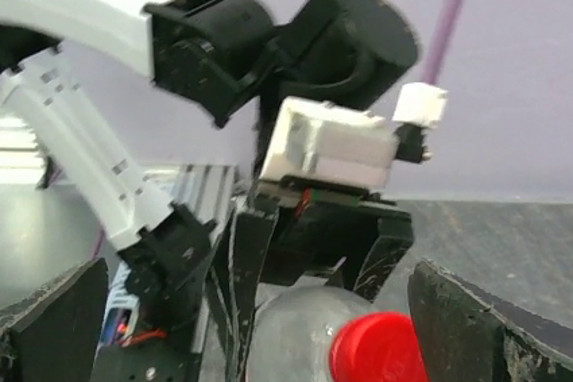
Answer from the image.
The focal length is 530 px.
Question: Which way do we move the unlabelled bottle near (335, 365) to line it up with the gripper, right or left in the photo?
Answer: left

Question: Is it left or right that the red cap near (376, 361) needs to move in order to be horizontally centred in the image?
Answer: left

